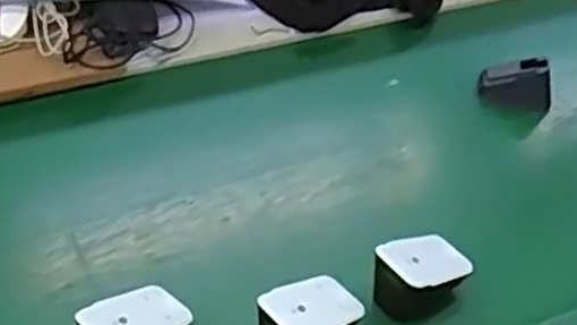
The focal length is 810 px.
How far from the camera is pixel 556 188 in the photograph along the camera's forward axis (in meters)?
0.85

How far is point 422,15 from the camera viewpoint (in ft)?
2.90

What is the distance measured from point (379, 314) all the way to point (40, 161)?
29.6 cm

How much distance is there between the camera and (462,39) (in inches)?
34.77

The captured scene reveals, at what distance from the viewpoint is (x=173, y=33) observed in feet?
2.63

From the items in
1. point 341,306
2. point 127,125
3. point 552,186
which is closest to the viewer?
point 341,306

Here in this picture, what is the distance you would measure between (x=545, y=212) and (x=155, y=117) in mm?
416

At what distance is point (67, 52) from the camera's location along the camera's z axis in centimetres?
73.9

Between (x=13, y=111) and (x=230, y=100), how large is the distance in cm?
19.4

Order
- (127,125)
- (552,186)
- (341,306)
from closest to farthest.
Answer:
(341,306), (127,125), (552,186)

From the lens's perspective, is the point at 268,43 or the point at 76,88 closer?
the point at 76,88

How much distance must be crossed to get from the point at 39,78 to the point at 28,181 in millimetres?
133

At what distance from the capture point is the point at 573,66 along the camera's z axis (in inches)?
35.22

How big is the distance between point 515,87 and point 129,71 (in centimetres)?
36.5

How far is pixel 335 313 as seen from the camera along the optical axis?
0.53 metres

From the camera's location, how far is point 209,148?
2.315 feet

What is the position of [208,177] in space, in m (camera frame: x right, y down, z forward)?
(-0.068, 0.012, 0.690)

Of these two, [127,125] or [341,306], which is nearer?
[341,306]

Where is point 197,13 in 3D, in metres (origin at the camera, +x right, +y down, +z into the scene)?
(-0.095, -0.155, 0.837)

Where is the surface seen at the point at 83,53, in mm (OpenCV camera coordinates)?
(-189, -100, 743)

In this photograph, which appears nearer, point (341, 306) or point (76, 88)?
point (341, 306)

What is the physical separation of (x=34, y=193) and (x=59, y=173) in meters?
0.03

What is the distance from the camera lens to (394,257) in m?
0.55
